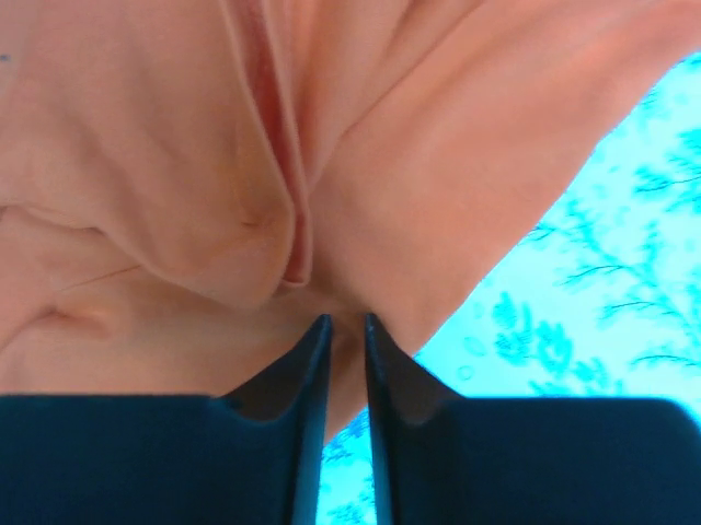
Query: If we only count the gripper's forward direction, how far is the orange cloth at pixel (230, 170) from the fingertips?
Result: 1.9 cm
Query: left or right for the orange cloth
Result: Left
